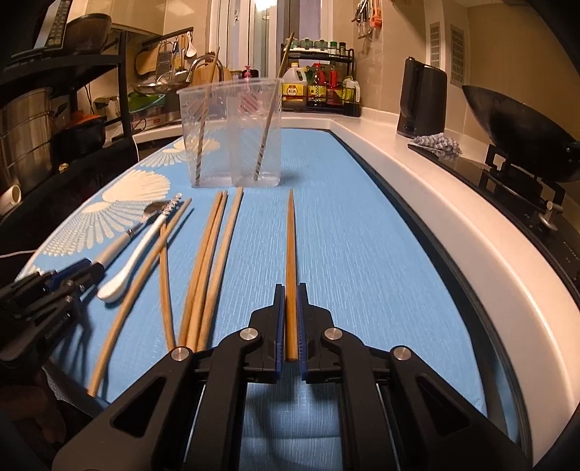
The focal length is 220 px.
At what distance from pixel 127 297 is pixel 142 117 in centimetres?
130.5

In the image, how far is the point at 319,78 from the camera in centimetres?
92.9

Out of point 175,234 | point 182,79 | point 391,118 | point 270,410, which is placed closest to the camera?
point 270,410

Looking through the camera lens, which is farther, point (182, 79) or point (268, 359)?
point (182, 79)

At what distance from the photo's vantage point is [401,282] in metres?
0.165

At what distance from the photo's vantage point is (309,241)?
20.9cm

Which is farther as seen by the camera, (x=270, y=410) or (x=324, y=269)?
(x=324, y=269)

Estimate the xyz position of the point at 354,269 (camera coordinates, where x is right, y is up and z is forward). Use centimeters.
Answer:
(5.4, -2.6, 17.9)

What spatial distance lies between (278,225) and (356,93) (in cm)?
96.9

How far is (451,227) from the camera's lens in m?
0.163

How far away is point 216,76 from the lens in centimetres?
92.8

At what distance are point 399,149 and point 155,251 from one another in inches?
16.17

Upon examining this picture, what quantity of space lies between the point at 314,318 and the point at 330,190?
239mm

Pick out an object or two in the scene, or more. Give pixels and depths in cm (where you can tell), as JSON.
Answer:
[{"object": "knitted cloth", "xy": [439, 143], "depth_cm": 44.1}, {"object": "dark wok", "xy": [522, 127]}, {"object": "black kettle", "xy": [422, 98], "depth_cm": 43.6}]

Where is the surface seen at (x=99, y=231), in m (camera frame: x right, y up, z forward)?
(-0.253, 0.008, 0.215)

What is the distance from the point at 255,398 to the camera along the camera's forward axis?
0.094 meters

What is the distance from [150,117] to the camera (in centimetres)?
96.4

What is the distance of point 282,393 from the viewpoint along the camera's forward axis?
0.098m
